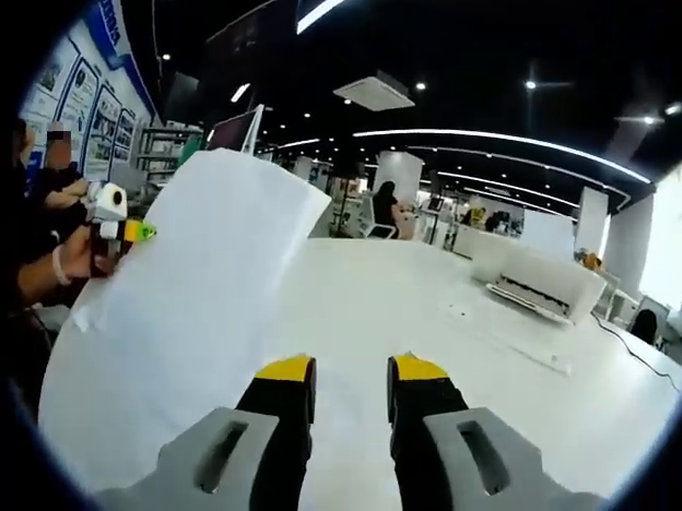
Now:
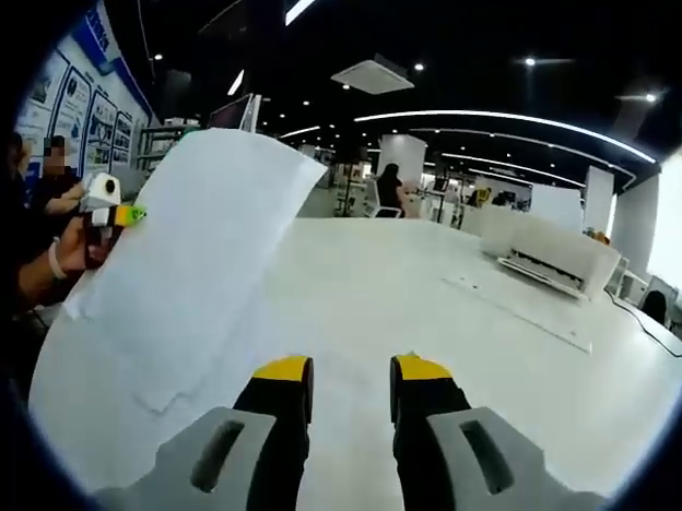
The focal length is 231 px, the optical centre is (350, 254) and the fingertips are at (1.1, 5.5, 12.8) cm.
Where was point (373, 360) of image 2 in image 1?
[369, 379]
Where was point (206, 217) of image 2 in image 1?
[216, 243]
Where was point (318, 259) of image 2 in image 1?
[319, 282]
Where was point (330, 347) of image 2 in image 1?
[331, 368]
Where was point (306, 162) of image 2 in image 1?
[315, 195]
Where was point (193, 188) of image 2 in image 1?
[204, 212]
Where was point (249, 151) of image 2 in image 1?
[256, 178]
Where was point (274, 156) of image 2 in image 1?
[280, 185]
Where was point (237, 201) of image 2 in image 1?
[248, 230]
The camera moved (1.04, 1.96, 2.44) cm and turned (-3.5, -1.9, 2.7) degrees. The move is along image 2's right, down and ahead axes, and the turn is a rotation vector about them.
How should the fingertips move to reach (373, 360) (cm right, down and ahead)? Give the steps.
Same point in image 1: (369, 379)
Lens distortion: too large to triangulate
Depth ≈ 17.7 cm
Right of the camera ≈ 1.9 cm
Down from the camera ≈ 8.9 cm
Offset = (right, down, depth) - fingertips = (1.9, 8.9, 17.7) - (1.1, 5.5, 12.8) = (0.8, 3.4, 4.9) cm
If I closed now, would that point be between the fingertips? no
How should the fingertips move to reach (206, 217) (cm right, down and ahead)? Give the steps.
Same point in image 1: (216, 243)
Lens distortion: too large to triangulate
Depth ≈ 21.8 cm
Right of the camera ≈ -16.1 cm
Down from the camera ≈ -4.1 cm
Offset = (right, down, depth) - fingertips = (-16.1, -4.1, 21.8) - (1.1, 5.5, 12.8) = (-17.2, -9.6, 9.0) cm
If I closed now, would that point be between the fingertips? no
